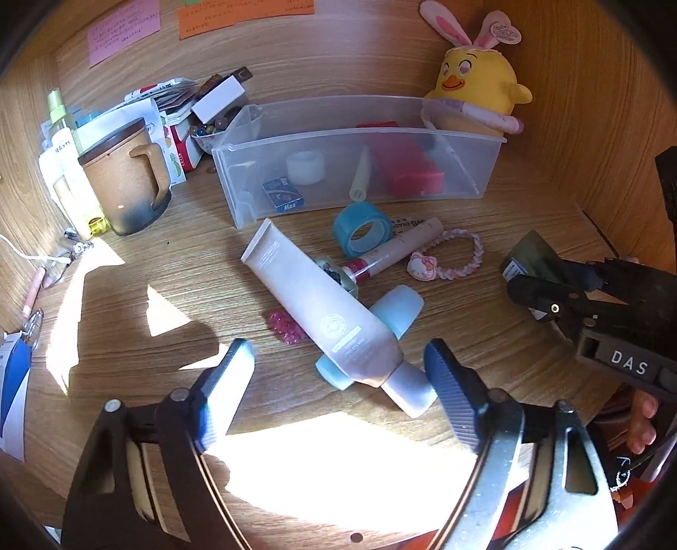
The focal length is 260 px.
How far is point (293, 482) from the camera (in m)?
0.10
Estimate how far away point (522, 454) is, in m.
0.09
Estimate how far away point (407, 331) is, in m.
0.15
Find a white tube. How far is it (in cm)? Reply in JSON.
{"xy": [325, 313], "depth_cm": 13.3}
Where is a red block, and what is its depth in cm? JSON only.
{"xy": [408, 163], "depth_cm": 20.1}
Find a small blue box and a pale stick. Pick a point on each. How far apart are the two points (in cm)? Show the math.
Small blue box: at (282, 194), depth ≈ 20.7 cm
Pale stick: at (359, 177), depth ≈ 20.8 cm
Difference in the image plane ≈ 6.6 cm
Depth difference = 20.8 - 20.7 = 0.1 cm
Distance = sqrt(difference in the image plane^2 + depth difference^2) = sqrt(6.6^2 + 0.1^2) = 6.6 cm
